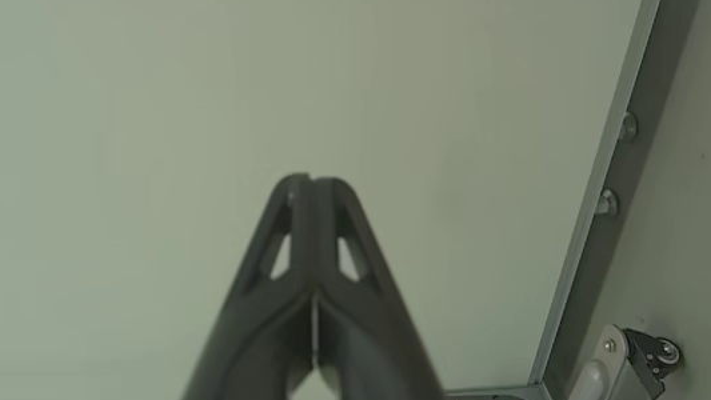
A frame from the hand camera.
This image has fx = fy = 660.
Estimate the camera's range to the spot at pixel (599, 351). [centimeters] Just the number.
Answer:
79.2
Compute the depth of the spot at pixel (88, 54) in camera coordinates. [centimeters] Just the number.
Answer:
59.6
Which sits in front relative to the camera, the spot at pixel (696, 224) or the spot at pixel (496, 371)?
Answer:
spot at pixel (696, 224)
Please compute the straight-line distance between the spot at pixel (680, 267) and the spot at pixel (496, 371). [centimeters] Just the number.
Answer:
30.1
